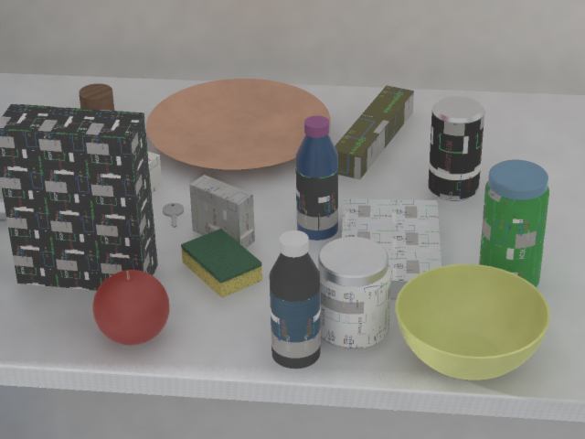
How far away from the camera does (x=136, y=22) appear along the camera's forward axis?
1964mm

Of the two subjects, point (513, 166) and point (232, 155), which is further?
point (232, 155)

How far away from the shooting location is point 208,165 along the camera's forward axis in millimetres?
1708

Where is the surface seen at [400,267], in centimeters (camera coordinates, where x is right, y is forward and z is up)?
(12.6, 150.1, -5.6)

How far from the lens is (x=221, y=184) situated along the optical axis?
157.7 cm

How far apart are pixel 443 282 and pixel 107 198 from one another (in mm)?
387

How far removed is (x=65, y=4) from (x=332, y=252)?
0.773 m

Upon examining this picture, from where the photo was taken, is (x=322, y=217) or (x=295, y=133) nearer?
(x=322, y=217)

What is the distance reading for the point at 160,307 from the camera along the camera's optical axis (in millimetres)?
1402

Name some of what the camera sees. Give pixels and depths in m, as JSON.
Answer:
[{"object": "box", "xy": [222, 209], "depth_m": 1.562}, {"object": "plate", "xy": [233, 123], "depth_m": 1.837}]

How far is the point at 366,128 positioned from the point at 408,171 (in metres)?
0.084

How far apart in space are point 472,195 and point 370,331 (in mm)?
336

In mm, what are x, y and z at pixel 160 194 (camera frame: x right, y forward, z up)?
(-173, 1691, 33)

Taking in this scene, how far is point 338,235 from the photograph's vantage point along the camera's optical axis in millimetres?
1605

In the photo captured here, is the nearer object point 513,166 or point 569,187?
point 513,166

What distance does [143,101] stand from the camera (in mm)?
1902

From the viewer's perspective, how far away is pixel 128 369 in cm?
139.8

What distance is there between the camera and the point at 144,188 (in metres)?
1.470
